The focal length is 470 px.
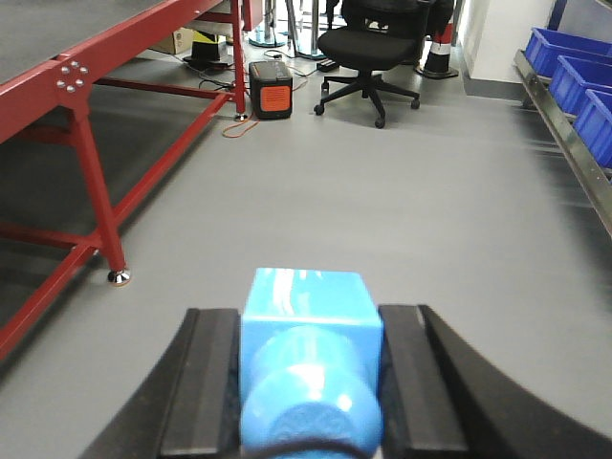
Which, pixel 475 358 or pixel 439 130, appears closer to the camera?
pixel 475 358

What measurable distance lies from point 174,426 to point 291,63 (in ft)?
11.588

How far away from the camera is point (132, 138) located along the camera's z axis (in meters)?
2.472

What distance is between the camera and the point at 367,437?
0.283 ft

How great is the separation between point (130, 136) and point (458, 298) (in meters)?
1.797

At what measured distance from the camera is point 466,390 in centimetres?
8.2

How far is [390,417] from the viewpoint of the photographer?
91 mm

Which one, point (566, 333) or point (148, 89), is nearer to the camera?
point (566, 333)

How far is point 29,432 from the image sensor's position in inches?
48.22

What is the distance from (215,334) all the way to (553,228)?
215.1 centimetres

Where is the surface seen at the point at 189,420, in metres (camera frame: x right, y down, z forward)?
(-0.019, 0.034, 0.079)

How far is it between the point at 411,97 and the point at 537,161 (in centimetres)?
81.3

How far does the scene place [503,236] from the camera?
1.929m

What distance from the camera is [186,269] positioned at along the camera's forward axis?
1710mm

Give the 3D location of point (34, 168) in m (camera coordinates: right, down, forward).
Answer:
(-1.234, -0.212, 2.210)

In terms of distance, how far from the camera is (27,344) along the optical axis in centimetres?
143.5

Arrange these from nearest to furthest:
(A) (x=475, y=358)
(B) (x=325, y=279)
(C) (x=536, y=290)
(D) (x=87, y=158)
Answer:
(A) (x=475, y=358) → (B) (x=325, y=279) → (D) (x=87, y=158) → (C) (x=536, y=290)

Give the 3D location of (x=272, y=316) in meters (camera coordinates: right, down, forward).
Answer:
(-0.007, 0.021, 0.099)

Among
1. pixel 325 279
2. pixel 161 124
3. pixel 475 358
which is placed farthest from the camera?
pixel 161 124

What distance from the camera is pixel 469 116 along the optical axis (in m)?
2.825

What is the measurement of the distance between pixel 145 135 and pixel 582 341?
212.9 centimetres

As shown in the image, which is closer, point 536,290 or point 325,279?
point 325,279

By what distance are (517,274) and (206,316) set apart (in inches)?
72.57
